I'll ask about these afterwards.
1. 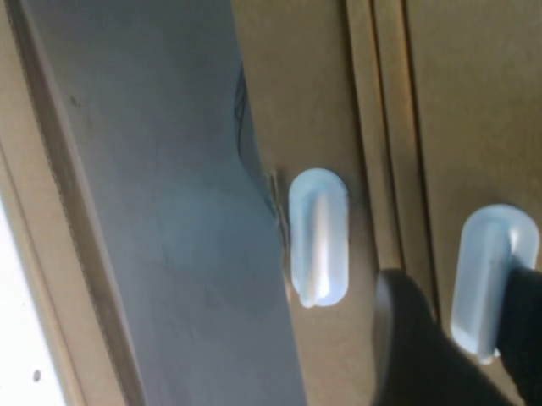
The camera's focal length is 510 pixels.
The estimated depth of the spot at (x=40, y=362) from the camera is 19.6 cm.
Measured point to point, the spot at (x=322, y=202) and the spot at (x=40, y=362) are 14.7 cm apart.
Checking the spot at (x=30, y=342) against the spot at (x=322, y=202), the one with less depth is the spot at (x=322, y=202).
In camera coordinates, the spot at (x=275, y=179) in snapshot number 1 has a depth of 10.8 cm.
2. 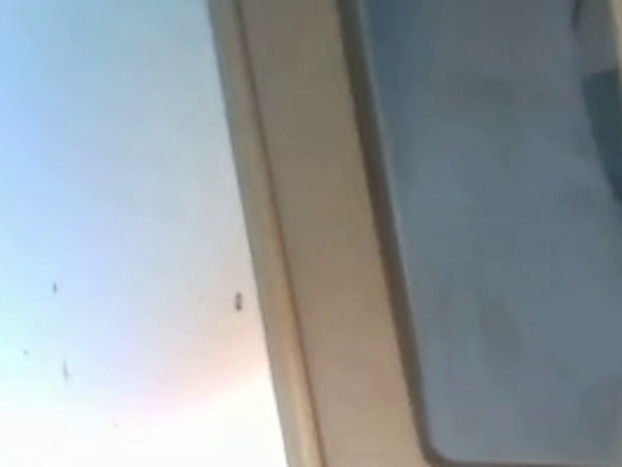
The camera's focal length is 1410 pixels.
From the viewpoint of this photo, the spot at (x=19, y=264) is 24.0 cm away.
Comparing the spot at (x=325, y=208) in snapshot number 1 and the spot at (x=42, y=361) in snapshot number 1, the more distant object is the spot at (x=42, y=361) in snapshot number 1.
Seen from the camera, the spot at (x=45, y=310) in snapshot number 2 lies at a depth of 24.7 cm.
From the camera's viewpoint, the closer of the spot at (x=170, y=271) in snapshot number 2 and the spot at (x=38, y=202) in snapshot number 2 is the spot at (x=38, y=202) in snapshot number 2.
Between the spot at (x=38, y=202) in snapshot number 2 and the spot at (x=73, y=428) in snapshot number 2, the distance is 4.1 cm.
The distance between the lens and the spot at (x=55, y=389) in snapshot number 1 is 20.0 cm.
